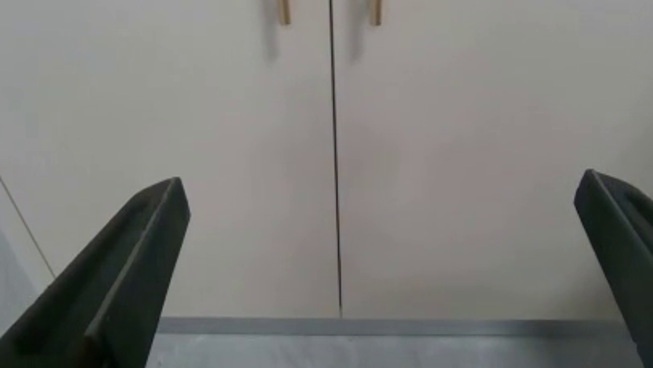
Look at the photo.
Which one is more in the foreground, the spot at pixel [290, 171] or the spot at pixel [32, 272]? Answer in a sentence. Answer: Looking at the spot at pixel [290, 171] and the spot at pixel [32, 272], what sits nearer the lens is the spot at pixel [290, 171].
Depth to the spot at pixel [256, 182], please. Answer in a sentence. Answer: The camera's distance to the spot at pixel [256, 182] comes out to 61.5 centimeters.
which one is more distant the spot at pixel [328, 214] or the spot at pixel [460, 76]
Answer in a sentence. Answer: Of the spot at pixel [328, 214] and the spot at pixel [460, 76], the one with the larger depth is the spot at pixel [328, 214].
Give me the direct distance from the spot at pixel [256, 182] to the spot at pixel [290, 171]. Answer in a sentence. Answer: The 3D distance between the spot at pixel [256, 182] and the spot at pixel [290, 171] comes to 4.4 centimeters.
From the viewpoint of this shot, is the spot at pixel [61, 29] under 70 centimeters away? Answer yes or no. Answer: Yes.
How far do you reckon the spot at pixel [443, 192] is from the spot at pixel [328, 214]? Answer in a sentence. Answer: The segment joining the spot at pixel [443, 192] and the spot at pixel [328, 214] has a length of 14.2 centimeters.
